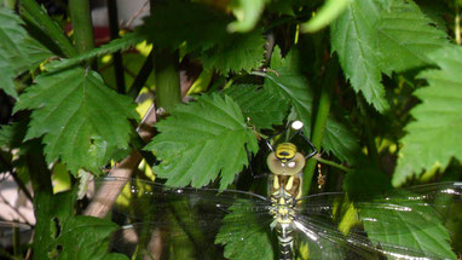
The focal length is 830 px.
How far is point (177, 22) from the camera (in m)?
0.21
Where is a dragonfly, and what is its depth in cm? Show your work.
Location: (298, 231)
Edges: (123, 220), (450, 246)
Size in pixels = sqrt((450 - 123)**2 + (246 - 220)**2) = 328 px
Physical size ~ 9.6 cm
Depth = focal length * physical size / size in pixels = 830 * 9.6 / 328 = 24.3 cm
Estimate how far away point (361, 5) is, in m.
0.19
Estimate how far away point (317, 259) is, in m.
0.25
